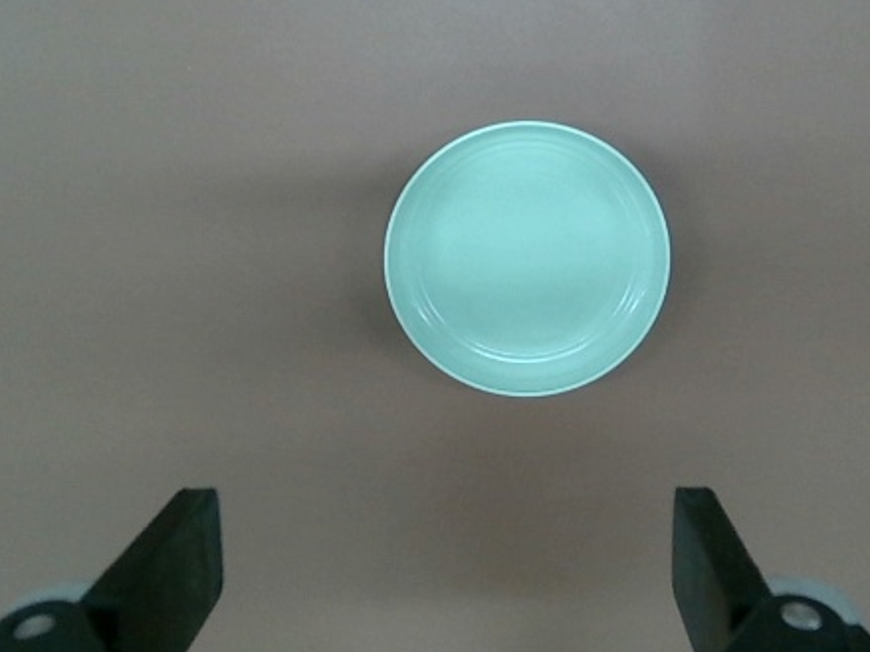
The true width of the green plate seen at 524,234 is 20 centimetres.
